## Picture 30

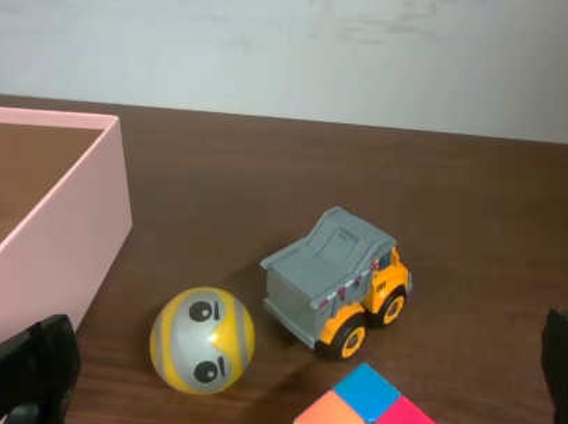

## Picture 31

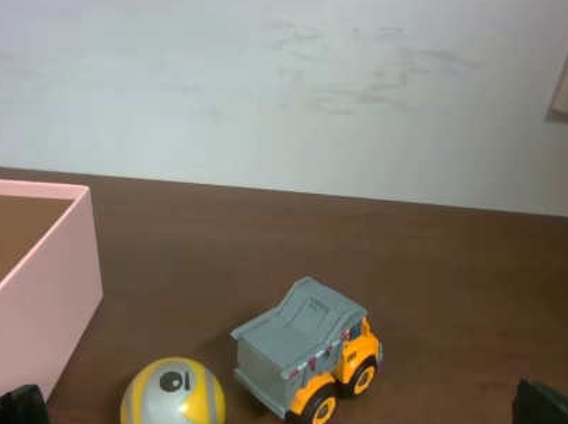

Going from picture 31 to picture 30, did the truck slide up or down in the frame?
up
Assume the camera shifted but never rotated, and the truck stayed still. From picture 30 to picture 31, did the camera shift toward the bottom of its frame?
no
